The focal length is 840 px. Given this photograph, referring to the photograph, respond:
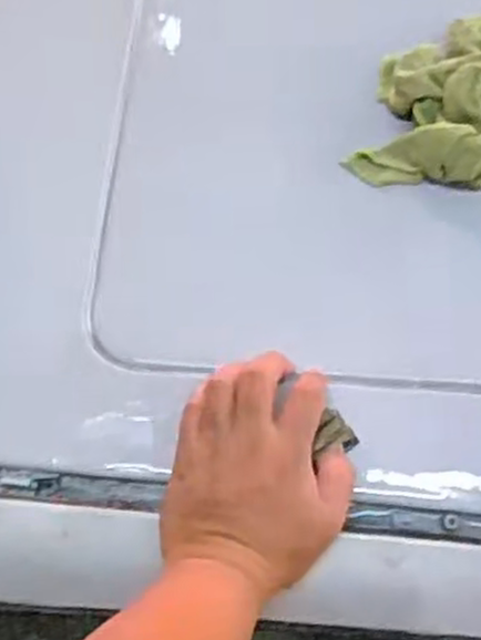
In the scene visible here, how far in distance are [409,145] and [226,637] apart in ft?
1.155

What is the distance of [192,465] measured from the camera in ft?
1.686

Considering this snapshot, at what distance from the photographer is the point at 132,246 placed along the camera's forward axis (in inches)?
24.83

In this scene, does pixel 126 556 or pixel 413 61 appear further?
pixel 413 61

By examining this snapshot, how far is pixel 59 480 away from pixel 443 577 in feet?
0.847

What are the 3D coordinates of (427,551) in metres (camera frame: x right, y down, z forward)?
(0.120, 0.149, 0.525)

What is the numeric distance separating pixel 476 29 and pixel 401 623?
43.2 cm

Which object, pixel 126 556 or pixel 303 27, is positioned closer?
pixel 126 556

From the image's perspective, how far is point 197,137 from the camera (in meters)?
0.655

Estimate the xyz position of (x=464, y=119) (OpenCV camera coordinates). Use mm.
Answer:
(156, -139, 571)

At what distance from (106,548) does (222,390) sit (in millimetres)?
129

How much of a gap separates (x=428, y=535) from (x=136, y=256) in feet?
0.948

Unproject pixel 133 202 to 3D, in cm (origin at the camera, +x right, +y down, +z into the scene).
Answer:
(-7.7, -8.6, 63.2)

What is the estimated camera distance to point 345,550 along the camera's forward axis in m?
0.530

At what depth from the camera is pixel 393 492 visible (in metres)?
0.532

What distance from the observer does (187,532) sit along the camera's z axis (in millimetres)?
504

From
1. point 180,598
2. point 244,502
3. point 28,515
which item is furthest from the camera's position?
point 28,515

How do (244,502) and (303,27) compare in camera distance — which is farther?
(303,27)

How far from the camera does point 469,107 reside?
567 millimetres

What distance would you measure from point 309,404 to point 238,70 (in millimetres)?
295

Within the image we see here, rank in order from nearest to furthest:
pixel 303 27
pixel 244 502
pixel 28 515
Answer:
pixel 244 502
pixel 28 515
pixel 303 27

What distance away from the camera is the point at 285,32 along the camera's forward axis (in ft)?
2.209

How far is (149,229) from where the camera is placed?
63.6cm
